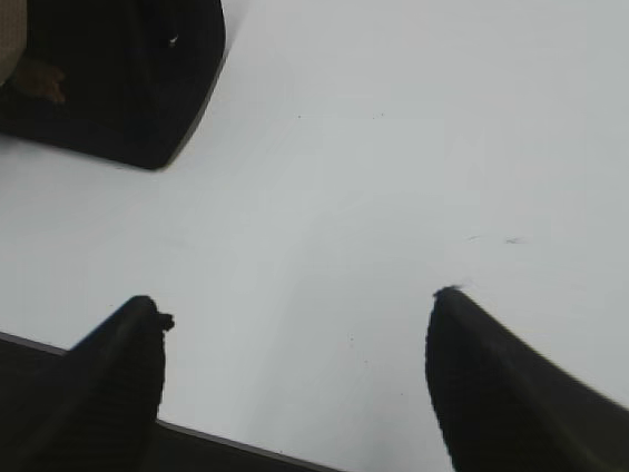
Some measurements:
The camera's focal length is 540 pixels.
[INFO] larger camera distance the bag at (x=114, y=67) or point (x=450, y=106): point (x=450, y=106)
